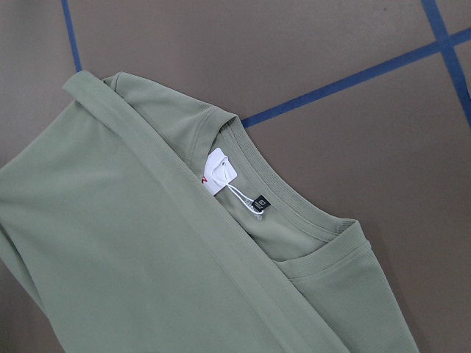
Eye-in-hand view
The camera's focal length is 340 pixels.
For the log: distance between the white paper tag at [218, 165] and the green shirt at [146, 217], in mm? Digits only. 111
